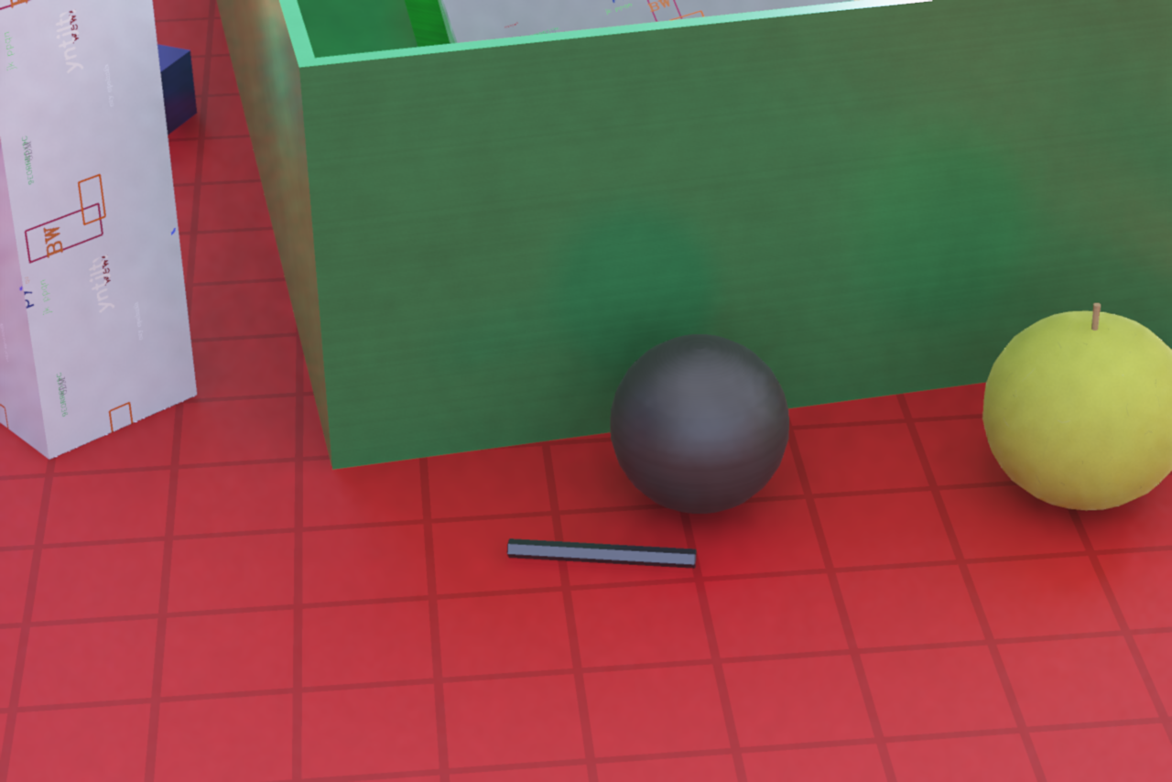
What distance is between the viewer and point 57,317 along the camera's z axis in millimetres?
980

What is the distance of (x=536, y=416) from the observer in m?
1.004

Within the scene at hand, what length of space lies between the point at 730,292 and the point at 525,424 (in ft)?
0.312

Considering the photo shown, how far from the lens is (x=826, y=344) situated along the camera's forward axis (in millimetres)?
1016

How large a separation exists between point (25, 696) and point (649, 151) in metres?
0.298

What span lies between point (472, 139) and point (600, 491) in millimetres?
145

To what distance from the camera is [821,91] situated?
95.7 centimetres

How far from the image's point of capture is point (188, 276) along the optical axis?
1.129m

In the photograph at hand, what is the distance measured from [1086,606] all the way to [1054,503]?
52mm

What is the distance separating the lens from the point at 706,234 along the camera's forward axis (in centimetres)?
97.8

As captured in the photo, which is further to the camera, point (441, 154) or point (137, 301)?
point (137, 301)

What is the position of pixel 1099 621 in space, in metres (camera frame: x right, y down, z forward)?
(0.181, 0.081, 0.906)

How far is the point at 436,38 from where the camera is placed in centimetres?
108.3

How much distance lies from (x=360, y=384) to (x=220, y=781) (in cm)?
19.3

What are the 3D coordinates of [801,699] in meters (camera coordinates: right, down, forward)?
(0.073, 0.104, 0.872)

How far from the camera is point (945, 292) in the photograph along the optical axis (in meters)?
1.016

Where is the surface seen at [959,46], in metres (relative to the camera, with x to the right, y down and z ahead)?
(0.139, -0.128, 0.960)

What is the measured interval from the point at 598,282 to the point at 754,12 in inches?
4.67

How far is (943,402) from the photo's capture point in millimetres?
1030
